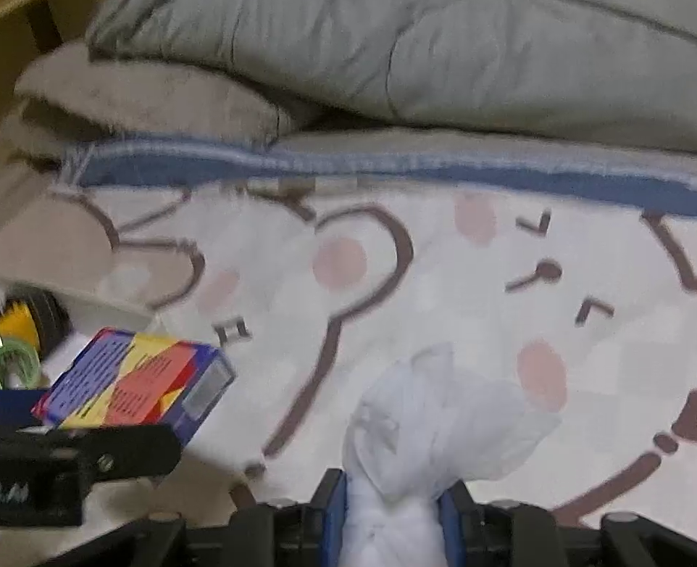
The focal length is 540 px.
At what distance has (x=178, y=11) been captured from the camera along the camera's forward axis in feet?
1.855

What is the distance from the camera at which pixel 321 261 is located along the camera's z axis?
1.307ft

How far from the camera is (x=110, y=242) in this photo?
1.686 ft

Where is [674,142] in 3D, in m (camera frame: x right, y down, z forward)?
(0.312, -0.148, 0.449)

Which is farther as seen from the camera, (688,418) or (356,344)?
(356,344)

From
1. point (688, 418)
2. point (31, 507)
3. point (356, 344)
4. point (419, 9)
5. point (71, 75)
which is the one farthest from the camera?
point (71, 75)

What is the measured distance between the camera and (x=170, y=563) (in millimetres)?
75

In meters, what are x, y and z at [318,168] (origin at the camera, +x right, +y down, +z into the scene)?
(-0.031, -0.117, 0.543)

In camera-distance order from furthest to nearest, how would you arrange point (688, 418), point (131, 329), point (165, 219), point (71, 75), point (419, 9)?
point (71, 75) > point (419, 9) > point (165, 219) > point (131, 329) > point (688, 418)

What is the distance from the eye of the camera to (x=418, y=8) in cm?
56.2

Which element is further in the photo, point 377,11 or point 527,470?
point 377,11

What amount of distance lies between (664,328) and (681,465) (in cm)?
9.1

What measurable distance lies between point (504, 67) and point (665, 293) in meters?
0.310

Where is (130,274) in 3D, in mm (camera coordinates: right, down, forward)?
(-201, -12, 471)

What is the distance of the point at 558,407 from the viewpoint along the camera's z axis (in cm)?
26.9

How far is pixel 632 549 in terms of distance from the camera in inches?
2.69

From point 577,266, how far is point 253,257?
250 millimetres

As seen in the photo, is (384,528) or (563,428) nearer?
(384,528)

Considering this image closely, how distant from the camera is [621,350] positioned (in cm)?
28.3

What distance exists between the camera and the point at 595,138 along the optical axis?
1.604ft

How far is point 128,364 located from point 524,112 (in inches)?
17.57

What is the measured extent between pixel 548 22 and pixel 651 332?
0.377 m

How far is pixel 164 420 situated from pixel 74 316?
0.281 m
